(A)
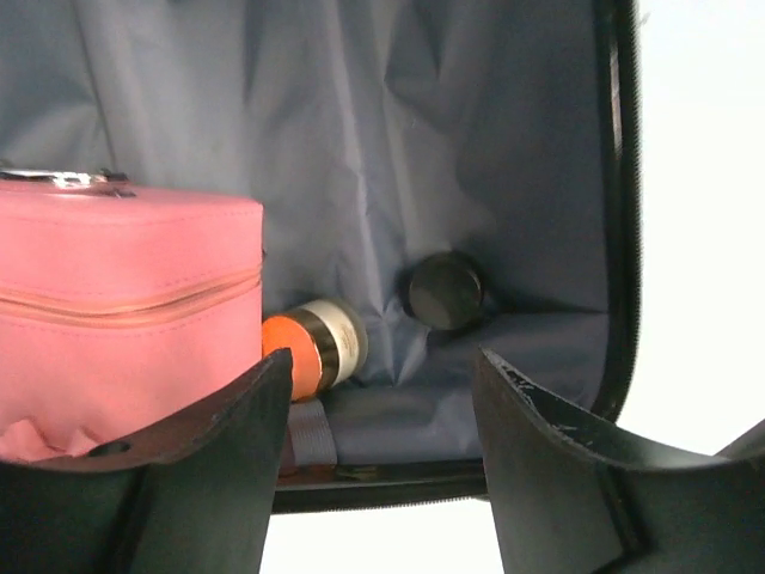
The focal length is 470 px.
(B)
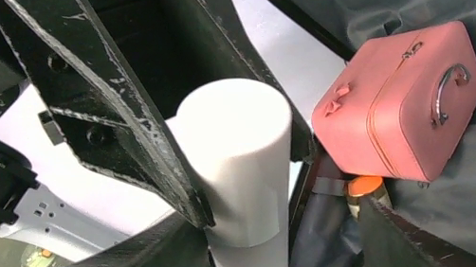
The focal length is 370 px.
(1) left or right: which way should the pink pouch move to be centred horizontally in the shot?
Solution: left
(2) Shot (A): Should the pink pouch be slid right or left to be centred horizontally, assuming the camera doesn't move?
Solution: right
